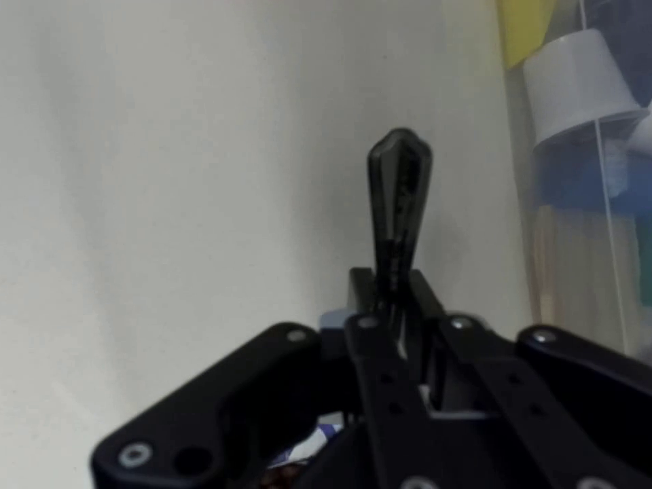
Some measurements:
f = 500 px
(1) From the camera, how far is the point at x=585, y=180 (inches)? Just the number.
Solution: 9.8
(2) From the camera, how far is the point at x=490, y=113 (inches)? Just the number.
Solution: 10.7
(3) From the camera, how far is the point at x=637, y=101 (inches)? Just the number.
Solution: 9.3
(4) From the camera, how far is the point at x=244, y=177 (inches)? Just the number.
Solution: 9.0
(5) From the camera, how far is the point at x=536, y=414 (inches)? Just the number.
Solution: 3.6
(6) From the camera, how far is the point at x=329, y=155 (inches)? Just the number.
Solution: 9.5
